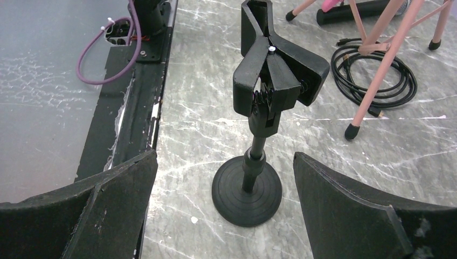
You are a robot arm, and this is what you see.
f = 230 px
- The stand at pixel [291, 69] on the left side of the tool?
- no
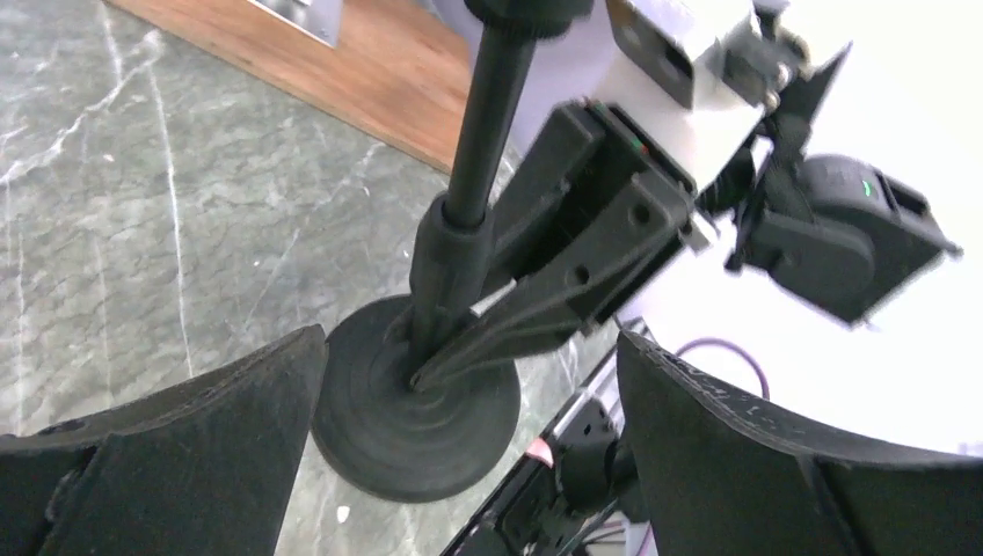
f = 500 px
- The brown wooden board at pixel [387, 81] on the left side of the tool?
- yes
